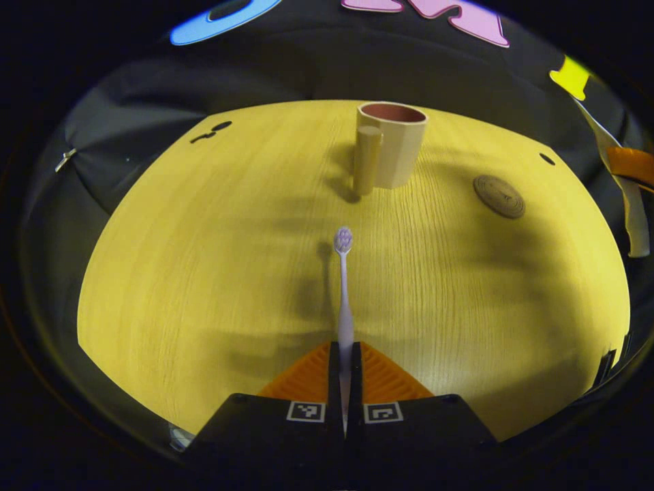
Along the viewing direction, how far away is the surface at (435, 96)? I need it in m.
around 0.359 m
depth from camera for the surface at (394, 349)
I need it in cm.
around 14.9 cm
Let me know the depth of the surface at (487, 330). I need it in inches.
around 5.8 in
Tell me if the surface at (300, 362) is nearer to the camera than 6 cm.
no
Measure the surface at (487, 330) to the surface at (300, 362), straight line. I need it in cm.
around 16.7 cm
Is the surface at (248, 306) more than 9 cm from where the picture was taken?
yes
